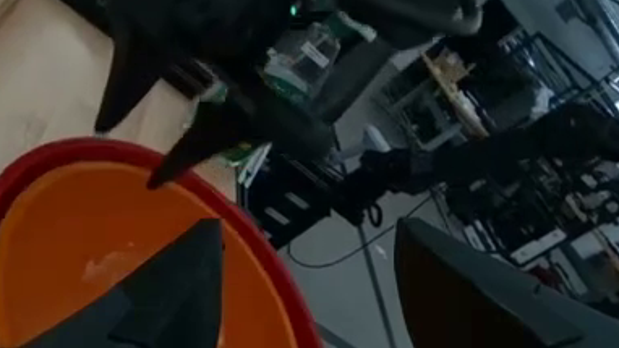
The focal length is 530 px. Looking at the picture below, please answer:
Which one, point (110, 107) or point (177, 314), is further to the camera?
point (110, 107)

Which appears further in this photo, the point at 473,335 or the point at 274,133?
the point at 274,133

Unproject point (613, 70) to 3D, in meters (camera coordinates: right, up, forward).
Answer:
(2.556, 0.881, 4.586)

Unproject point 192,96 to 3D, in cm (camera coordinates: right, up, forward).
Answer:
(-16.7, 11.0, 72.8)

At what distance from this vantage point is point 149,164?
380 millimetres

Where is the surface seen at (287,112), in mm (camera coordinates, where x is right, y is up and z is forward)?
(-12, 31, 265)

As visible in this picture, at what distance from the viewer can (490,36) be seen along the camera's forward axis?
499.5 centimetres

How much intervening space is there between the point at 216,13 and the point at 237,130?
0.068m

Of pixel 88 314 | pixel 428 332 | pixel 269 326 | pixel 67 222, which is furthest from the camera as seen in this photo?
pixel 269 326

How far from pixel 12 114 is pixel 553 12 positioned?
5.181 metres

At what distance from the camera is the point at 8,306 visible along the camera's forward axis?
247 mm

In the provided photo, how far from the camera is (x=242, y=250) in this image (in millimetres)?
410

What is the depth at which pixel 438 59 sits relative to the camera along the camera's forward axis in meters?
5.067

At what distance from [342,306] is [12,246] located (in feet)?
7.391

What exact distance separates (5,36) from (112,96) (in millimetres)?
274

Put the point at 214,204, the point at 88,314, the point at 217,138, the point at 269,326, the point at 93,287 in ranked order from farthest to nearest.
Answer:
1. the point at 214,204
2. the point at 269,326
3. the point at 93,287
4. the point at 217,138
5. the point at 88,314

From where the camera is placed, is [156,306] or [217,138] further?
[217,138]

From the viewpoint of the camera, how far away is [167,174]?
307 mm

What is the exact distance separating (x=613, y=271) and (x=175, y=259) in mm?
4362

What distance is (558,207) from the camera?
161.39 inches

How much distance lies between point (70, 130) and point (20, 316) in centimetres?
26.6

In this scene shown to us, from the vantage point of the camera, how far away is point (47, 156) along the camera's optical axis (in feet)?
0.976

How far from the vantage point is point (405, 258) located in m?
0.100
